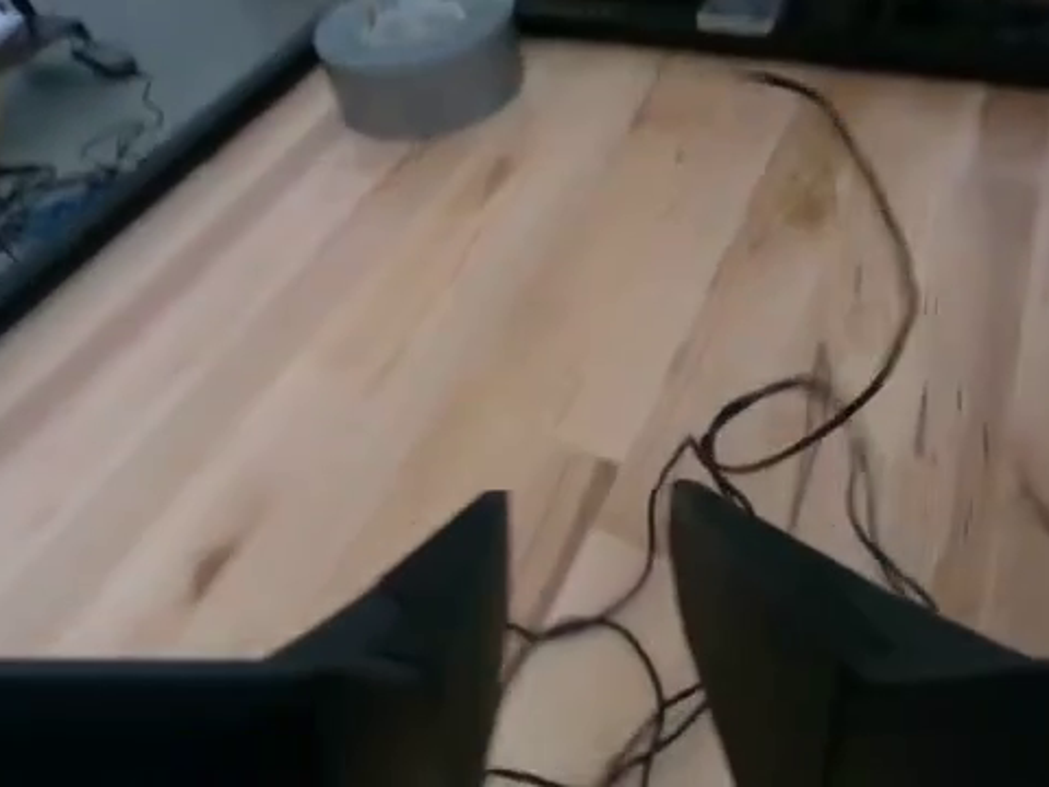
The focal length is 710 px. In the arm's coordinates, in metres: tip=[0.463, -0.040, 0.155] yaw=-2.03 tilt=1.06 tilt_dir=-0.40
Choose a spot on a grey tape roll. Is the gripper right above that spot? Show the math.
Grey tape roll: at (414, 51)
Where the gripper would land: (606, 772)
Offset right in the picture ≈ -0.092 m
Offset up in the picture ≈ 0.393 m
Picture right, in the arm's axes = (cos(yaw), sin(yaw)) = (cos(-2.03), sin(-2.03)) = (-0.443, -0.896)
Picture up, in the arm's axes = (-sin(yaw), cos(yaw)) = (0.896, -0.443)
Move = offset right * picture right + offset up * picture up = -0.092 * (-0.443, -0.896) + 0.393 * (0.896, -0.443) = (0.393, -0.092) m
Goal = tip + move = (0.463, -0.040) + (0.393, -0.092) = (0.856, -0.132) m
Distance to move = sqrt(0.393^2 + (-0.092)^2) = 0.404 m
Lined up (within 0.02 m)? 0.404 >= 0.02, so no
